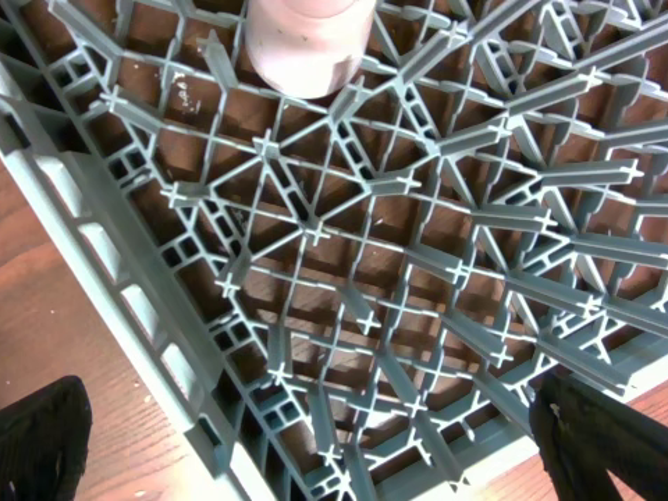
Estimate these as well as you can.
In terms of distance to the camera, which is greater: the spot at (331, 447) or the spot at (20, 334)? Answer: It would be the spot at (20, 334).
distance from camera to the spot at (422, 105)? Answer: Depth: 300 millimetres.
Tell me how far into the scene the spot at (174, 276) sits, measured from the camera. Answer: It's about 296 millimetres away.
